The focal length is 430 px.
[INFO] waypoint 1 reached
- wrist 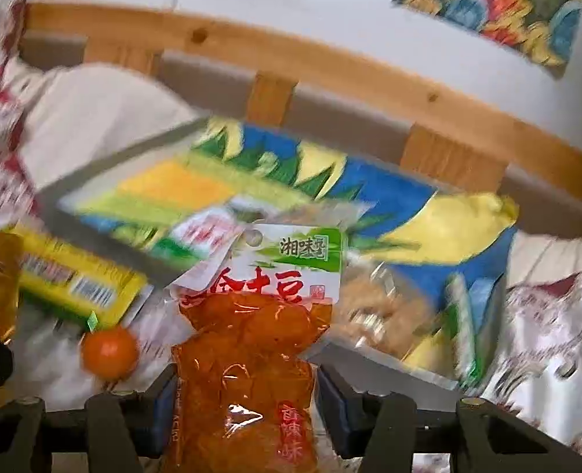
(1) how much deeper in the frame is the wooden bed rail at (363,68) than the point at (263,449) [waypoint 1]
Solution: 34.4 cm
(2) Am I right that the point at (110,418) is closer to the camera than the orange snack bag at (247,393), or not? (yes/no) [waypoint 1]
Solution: Yes
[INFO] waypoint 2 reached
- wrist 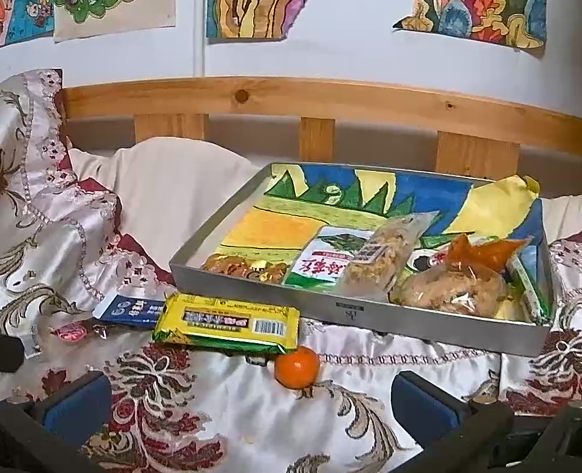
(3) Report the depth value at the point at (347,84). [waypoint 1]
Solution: 45.8 cm
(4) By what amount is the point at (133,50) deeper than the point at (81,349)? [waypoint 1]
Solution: 29.3 cm
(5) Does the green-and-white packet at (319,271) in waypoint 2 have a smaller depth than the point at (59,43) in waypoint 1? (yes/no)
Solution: Yes
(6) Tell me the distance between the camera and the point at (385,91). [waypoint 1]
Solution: 44.9 cm
